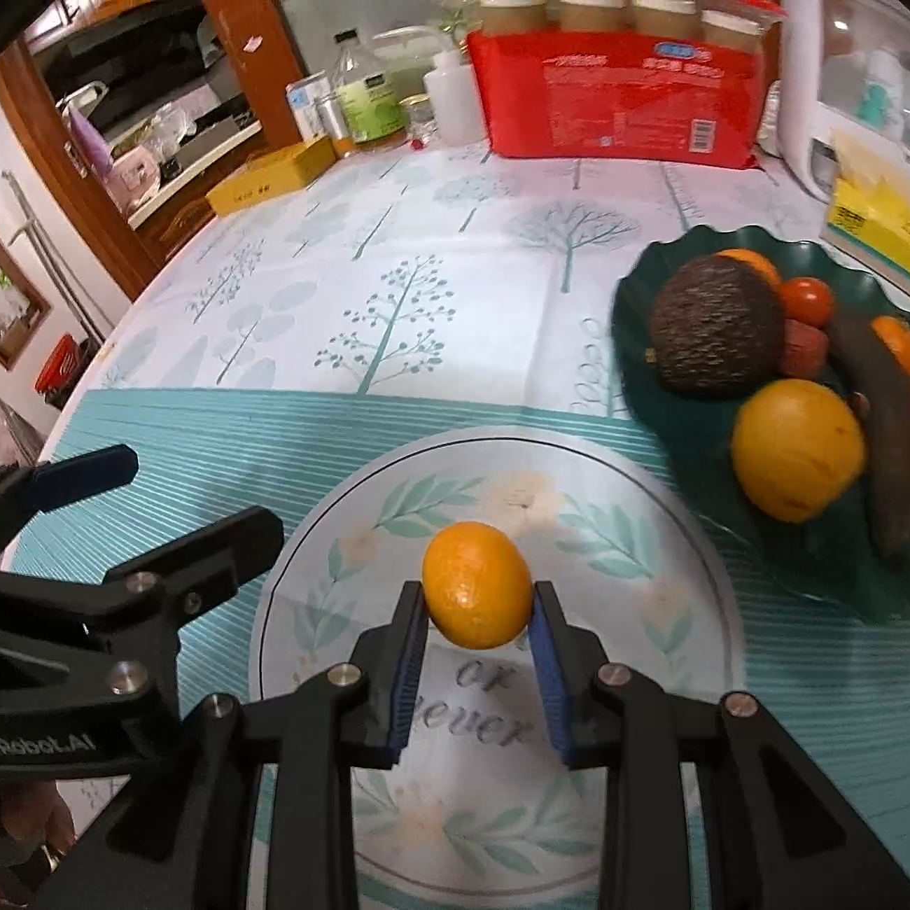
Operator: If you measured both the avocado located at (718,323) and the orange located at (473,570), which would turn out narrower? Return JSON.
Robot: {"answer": "orange"}
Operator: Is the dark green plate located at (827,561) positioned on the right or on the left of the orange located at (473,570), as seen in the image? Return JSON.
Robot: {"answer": "right"}
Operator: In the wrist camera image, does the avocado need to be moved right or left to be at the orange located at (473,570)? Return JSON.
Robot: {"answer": "left"}
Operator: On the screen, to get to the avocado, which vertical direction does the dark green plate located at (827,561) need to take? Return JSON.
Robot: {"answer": "up"}
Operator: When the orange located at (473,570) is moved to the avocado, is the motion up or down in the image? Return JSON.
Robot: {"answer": "up"}
